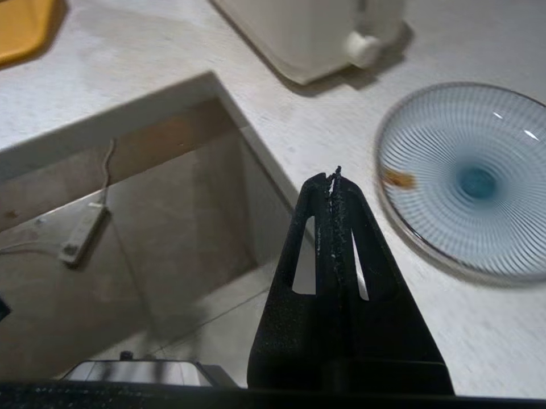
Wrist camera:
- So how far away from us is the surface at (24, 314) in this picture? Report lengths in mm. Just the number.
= 1135
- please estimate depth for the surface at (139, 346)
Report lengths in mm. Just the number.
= 1068
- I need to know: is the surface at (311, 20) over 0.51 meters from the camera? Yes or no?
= no
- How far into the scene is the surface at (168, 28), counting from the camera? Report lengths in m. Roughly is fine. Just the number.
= 0.42
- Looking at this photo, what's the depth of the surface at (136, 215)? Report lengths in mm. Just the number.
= 1299
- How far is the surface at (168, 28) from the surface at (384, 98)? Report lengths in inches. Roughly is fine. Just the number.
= 10
